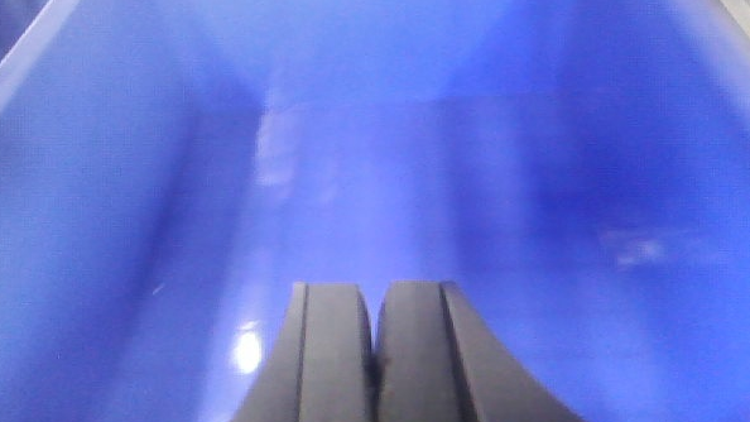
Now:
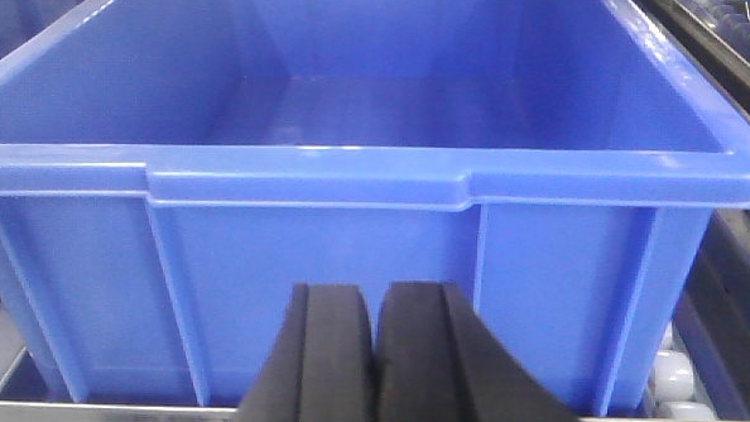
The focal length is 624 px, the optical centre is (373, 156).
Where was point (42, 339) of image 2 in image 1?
out of view
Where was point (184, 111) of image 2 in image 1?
[120, 234]
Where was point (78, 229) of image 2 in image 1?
out of view
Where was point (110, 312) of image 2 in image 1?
out of view
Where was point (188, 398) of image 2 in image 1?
out of view
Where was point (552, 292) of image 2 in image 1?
out of view
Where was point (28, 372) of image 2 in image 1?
out of view
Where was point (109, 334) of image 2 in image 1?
out of view
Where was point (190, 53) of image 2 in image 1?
[116, 144]
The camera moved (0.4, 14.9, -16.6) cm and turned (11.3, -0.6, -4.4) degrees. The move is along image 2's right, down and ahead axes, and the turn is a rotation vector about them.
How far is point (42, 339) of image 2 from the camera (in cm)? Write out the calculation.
Same point in image 1: out of view, so can't triangulate
Depth ≈ 31.7 cm
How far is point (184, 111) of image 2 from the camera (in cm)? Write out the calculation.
Same point in image 1: (120, 234)
Lens distortion: small
Corrected for the turn = (120, 234) rotated by (-11.3, 0.6, 4.4) degrees = (107, 342)
Disparity in y = 342 - 111 = 231 px
Pixels from centre = 342 - 156 = 186 px
Depth = (focal length × move down - pixels from centre × move ahead) / disparity = (624 × 14.9 - 186 × (-16.6)) / 231 = (9297.6 - (-3087.6)) / 231 = 12385.2 / 231 = 53.6 cm
